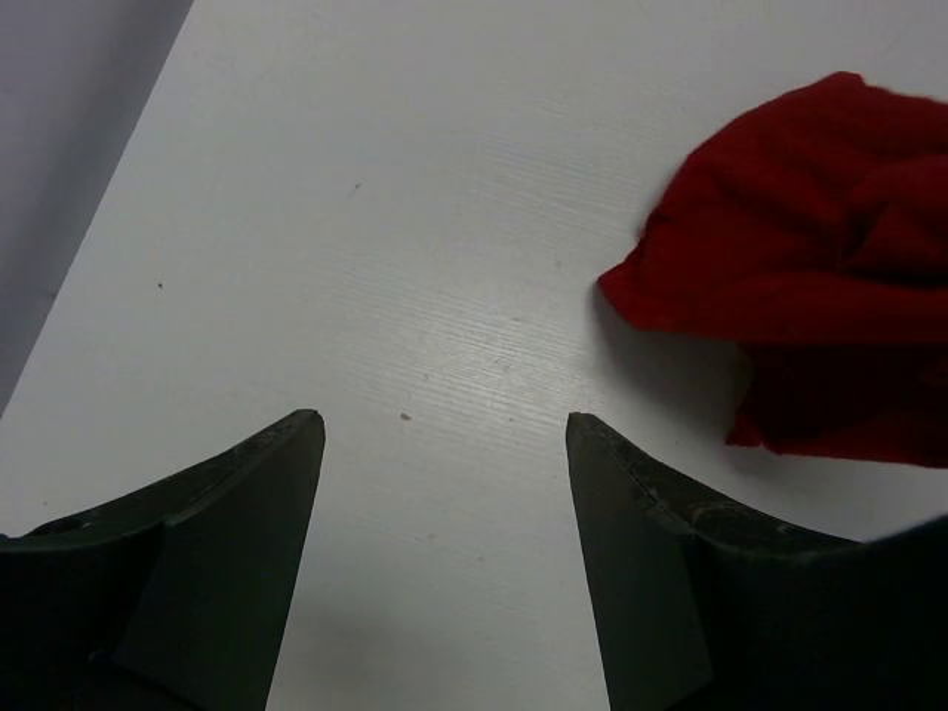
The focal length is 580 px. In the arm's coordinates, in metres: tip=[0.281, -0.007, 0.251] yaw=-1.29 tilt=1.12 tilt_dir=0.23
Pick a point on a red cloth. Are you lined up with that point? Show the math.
Red cloth: at (794, 243)
Spot straight below the gripper: (419, 471)
Error right in the picture ≈ 0.249 m
Error up in the picture ≈ 0.151 m
Picture right, in the arm's axes = (cos(yaw), sin(yaw)) = (cos(-1.29), sin(-1.29)) = (0.277, -0.961)
Picture up, in the arm's axes = (-sin(yaw), cos(yaw)) = (0.961, 0.277)
Move = error right · picture right + error up · picture up = 0.249 · (0.277, -0.961) + 0.151 · (0.961, 0.277) = (0.214, -0.197) m
Goal = tip + move = (0.281, -0.007) + (0.214, -0.197) = (0.495, -0.204) m
Distance to move = √(0.214² + (-0.197)²) = 0.291 m
Lined up (within 0.02 m)? 0.291 ≥ 0.02, so no
